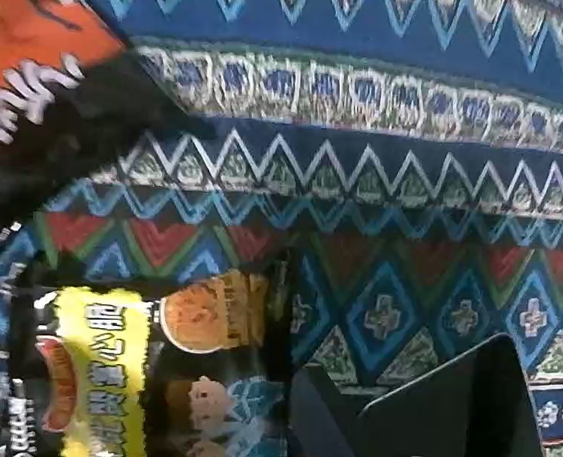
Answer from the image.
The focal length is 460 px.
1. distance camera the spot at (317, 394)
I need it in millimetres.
About 98 millimetres.
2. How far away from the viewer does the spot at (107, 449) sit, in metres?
About 0.127 metres.
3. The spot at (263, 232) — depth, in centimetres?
About 17.3 centimetres.
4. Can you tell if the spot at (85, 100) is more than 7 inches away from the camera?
No.
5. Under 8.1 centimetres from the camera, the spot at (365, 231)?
No.
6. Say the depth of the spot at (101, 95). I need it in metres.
About 0.127 metres.
